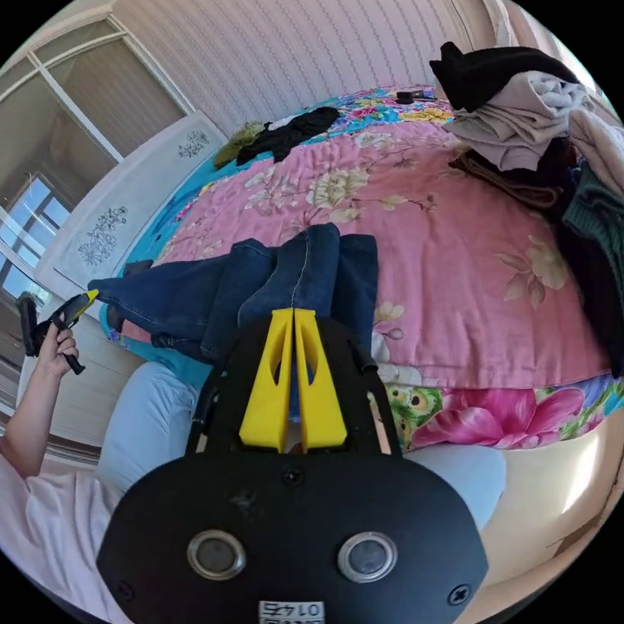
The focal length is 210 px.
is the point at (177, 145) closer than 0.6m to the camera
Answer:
No.
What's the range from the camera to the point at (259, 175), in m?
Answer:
0.688m.
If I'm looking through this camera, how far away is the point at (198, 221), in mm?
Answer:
729mm.
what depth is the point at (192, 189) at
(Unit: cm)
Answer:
116.0cm.
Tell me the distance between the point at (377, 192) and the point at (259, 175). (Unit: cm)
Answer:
51.6cm.
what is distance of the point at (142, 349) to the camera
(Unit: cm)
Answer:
57.1cm.
